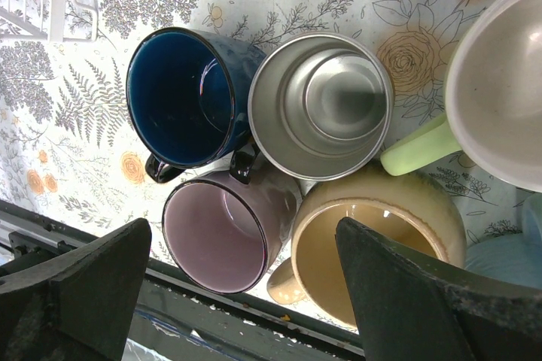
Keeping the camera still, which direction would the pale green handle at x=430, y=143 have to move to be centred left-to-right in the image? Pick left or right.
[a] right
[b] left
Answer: b
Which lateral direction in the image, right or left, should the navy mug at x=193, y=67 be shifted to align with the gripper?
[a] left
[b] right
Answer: b
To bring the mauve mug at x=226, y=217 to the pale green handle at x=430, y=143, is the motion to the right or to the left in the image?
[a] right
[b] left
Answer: a
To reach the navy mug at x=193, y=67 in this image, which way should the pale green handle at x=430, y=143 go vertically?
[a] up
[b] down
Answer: a
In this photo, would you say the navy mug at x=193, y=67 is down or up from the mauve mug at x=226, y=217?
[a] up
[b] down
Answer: a
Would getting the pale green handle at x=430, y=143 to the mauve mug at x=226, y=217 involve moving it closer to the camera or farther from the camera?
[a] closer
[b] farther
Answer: b
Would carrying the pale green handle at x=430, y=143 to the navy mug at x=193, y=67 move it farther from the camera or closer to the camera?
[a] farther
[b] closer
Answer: a
